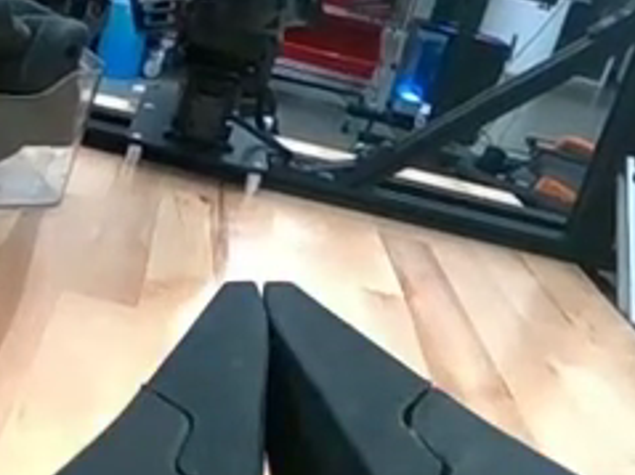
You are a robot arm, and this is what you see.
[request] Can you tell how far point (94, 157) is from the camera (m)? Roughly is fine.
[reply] Approximately 0.72 m.
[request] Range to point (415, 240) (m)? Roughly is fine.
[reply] Approximately 0.77 m.
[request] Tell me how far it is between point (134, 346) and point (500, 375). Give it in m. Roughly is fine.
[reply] Approximately 0.24 m.
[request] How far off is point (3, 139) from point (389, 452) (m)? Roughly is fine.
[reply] Approximately 0.53 m.
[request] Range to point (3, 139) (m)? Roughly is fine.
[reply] Approximately 0.54 m.
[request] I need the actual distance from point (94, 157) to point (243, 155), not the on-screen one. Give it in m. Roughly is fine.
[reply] Approximately 0.14 m.
